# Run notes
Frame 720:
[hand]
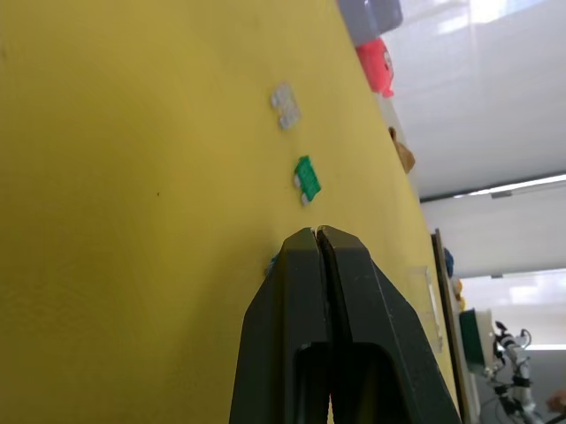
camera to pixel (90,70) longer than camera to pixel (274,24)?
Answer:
nope
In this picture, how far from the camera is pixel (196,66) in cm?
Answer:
about 11.2 cm
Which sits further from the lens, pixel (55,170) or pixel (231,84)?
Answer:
pixel (231,84)
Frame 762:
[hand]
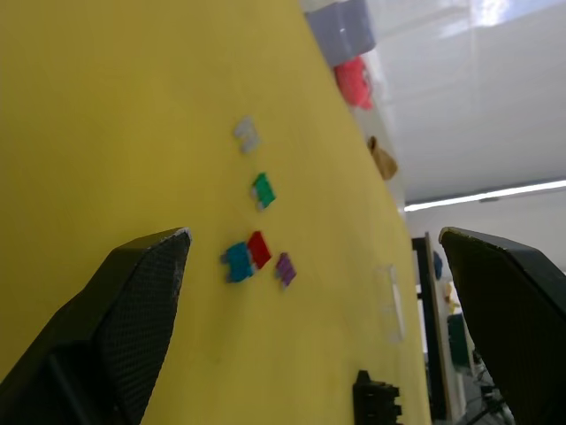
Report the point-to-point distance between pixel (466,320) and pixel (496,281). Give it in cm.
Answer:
about 1.7 cm
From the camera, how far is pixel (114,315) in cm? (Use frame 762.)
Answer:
about 5.8 cm
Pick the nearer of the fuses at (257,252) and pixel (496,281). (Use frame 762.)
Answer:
pixel (496,281)
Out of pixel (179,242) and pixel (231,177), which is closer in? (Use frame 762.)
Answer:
pixel (179,242)
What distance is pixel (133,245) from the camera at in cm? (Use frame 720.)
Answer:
about 7.5 cm
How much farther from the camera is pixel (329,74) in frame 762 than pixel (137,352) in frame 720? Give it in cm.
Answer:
35.6 cm
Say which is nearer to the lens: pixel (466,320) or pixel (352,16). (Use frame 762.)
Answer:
pixel (466,320)
